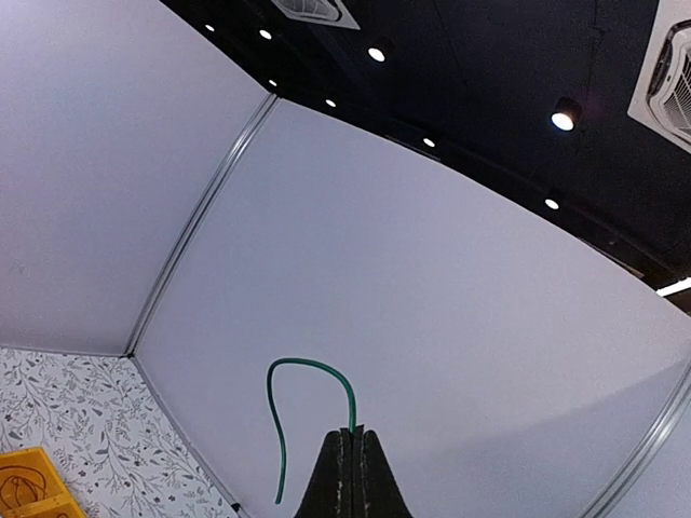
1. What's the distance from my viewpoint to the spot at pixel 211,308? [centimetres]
93.5 centimetres.
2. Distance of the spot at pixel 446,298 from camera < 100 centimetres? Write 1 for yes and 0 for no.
1
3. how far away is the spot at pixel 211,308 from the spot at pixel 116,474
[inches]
19.7 inches.
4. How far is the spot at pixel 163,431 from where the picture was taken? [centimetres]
83.3 centimetres.
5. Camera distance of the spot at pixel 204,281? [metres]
0.967 metres.
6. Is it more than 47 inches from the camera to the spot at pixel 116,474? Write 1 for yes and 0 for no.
0
